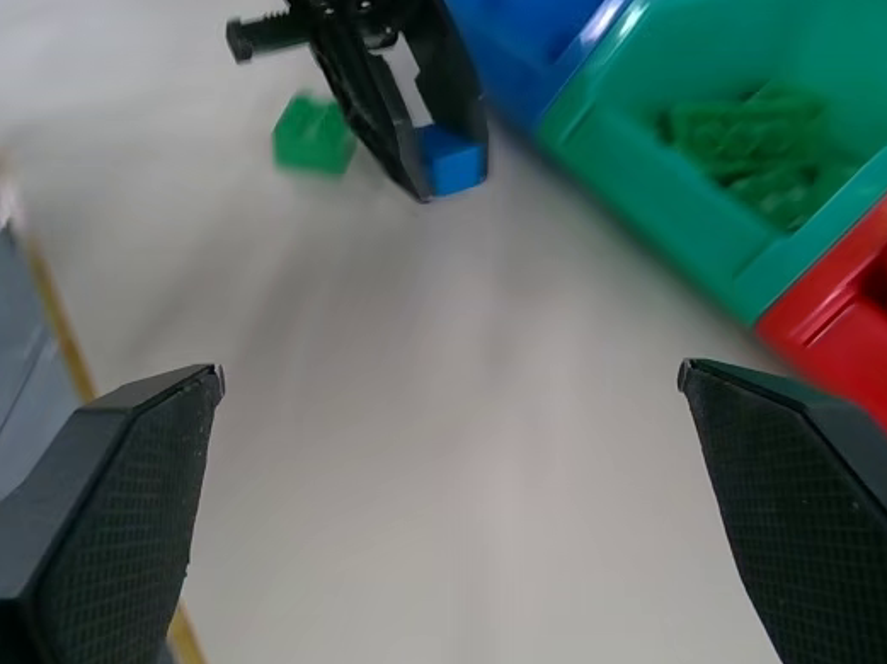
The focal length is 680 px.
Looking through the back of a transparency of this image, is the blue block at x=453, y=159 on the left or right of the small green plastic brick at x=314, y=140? left
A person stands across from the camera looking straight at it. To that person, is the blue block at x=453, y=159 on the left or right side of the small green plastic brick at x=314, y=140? left
